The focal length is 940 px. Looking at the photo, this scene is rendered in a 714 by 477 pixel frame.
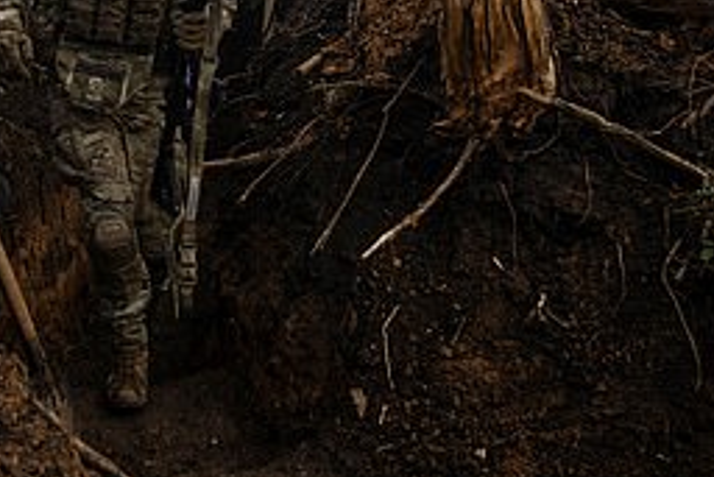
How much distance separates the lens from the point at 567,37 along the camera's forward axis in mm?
3768

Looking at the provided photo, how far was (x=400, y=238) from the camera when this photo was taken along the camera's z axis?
373 cm

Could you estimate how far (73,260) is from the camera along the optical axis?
15.2 ft

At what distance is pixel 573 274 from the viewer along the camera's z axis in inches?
137

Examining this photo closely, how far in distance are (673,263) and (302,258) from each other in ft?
4.57

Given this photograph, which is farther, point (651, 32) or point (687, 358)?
point (651, 32)

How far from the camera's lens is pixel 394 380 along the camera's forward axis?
3.56m

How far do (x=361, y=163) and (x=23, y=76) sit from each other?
145 centimetres

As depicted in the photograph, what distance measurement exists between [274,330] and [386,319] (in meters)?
0.58

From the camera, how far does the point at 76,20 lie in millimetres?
3795

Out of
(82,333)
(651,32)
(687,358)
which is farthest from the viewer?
(82,333)

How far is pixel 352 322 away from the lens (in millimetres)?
3699

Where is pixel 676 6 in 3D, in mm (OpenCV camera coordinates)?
(1252, -931, 3883)

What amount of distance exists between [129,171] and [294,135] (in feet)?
2.51

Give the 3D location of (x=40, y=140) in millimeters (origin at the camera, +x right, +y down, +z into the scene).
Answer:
(-1564, -477, 4470)

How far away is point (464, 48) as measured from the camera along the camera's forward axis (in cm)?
343

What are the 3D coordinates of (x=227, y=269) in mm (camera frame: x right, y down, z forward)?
(-599, 136, 4314)

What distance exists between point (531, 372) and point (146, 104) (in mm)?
1964

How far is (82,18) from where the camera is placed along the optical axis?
3.79 m

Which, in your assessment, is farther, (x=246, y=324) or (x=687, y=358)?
(x=246, y=324)

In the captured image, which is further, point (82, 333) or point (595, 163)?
point (82, 333)

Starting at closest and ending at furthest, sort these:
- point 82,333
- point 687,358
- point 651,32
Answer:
point 687,358, point 651,32, point 82,333

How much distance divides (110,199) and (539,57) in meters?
1.85
